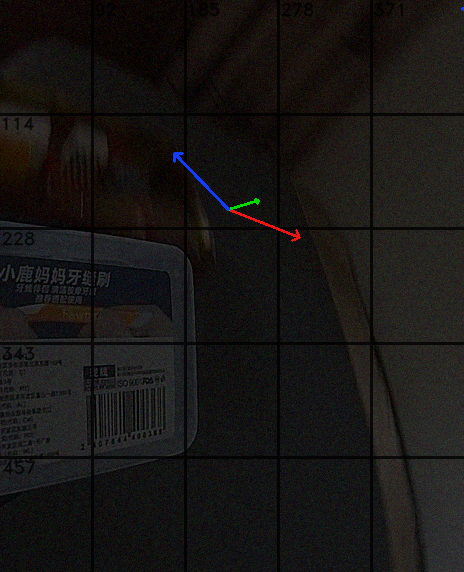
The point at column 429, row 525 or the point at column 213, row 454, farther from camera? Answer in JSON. {"value": "point at column 429, row 525"}
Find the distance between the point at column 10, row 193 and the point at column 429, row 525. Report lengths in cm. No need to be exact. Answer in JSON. {"value_cm": 49}
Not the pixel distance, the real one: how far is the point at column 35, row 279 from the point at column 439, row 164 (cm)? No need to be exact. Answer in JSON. {"value_cm": 67}
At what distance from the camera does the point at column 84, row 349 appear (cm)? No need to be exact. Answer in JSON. {"value_cm": 10}
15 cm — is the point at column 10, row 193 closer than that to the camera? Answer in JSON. {"value": false}
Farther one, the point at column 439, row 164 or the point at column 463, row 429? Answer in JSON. {"value": "point at column 439, row 164"}
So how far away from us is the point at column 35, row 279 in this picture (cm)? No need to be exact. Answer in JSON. {"value_cm": 9}
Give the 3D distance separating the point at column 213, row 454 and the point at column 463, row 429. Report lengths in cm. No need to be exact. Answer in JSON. {"value_cm": 31}
